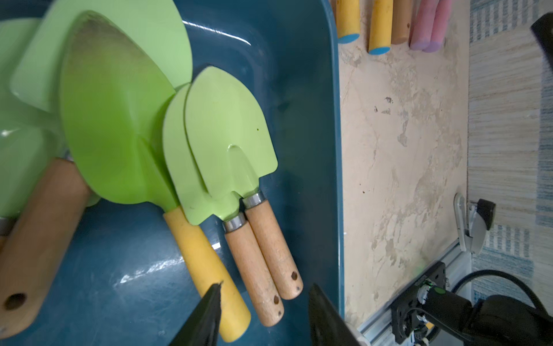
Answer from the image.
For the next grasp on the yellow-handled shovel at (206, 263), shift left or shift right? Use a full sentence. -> In the photo, the yellow-handled shovel at (206, 263) is found to the left of the gripper.
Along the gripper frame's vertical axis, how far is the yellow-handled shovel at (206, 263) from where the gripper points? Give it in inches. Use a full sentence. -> In the gripper frame, the vertical correction needed to align with the yellow-handled shovel at (206, 263) is 1.2in down.
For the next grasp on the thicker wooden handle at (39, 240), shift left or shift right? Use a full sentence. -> In the photo, the thicker wooden handle at (39, 240) is found to the left of the gripper.
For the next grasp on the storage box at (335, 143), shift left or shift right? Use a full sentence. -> In the photo, the storage box at (335, 143) is found to the right of the gripper.
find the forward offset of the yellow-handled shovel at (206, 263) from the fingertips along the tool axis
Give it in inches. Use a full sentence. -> The along-axis distance from the fingertips to the yellow-handled shovel at (206, 263) works out to 1.3in.
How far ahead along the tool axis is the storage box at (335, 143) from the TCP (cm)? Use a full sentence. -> The gripper's remaining advance to be level with the storage box at (335, 143) is 7.2cm.
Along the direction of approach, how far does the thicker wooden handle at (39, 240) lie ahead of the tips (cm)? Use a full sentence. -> Along the tool axis, the thicker wooden handle at (39, 240) sits beyond the tool tip by 0.9cm.
